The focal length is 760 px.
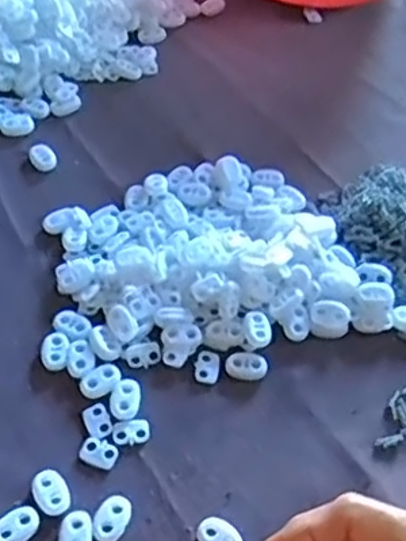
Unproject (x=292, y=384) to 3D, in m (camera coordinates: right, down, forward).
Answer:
(0.050, 0.063, 0.420)

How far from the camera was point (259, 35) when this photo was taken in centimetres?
62.7

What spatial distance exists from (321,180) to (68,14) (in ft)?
0.766

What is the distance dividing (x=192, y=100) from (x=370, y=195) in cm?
16.6

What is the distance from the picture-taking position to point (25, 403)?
40.6cm

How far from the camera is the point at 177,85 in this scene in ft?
1.923

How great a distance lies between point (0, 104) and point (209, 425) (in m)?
0.288

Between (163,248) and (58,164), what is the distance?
0.114m

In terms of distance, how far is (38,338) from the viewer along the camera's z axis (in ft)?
1.419

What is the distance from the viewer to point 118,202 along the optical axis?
49.6 cm

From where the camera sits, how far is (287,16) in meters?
0.648

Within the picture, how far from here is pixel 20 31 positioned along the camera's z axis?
0.565 meters

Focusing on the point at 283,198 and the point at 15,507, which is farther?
the point at 283,198

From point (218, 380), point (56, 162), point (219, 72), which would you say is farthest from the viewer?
point (219, 72)

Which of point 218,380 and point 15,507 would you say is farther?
point 218,380

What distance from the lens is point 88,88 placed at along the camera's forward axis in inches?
22.47

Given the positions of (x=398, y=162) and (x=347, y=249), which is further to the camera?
(x=398, y=162)

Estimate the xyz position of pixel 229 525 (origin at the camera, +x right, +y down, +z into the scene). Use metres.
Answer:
(0.013, 0.121, 0.365)

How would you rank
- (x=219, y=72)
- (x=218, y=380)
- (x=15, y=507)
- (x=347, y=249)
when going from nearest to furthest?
(x=15, y=507) → (x=218, y=380) → (x=347, y=249) → (x=219, y=72)

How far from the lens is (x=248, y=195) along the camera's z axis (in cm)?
49.5

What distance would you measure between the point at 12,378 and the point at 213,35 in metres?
0.344

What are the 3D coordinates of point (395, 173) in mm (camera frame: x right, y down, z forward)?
(129, -65, 506)

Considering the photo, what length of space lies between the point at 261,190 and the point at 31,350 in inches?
7.10
